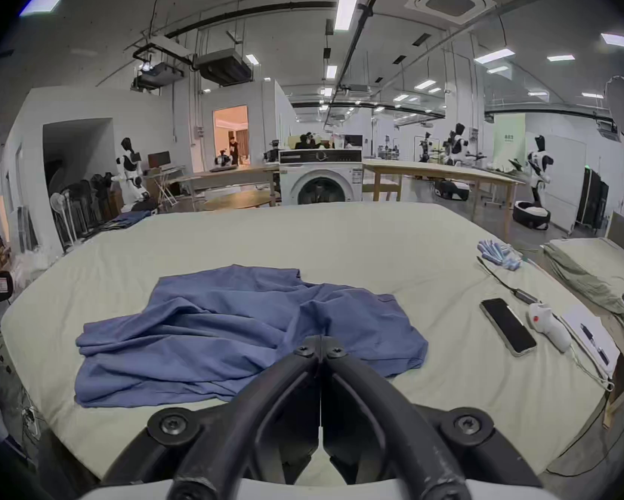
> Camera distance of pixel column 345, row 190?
146.0cm
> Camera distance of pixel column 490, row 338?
25.5cm
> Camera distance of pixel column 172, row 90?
399.1cm
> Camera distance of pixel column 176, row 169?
430.5cm
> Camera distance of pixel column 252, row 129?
537.1cm
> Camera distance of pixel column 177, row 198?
437.4cm
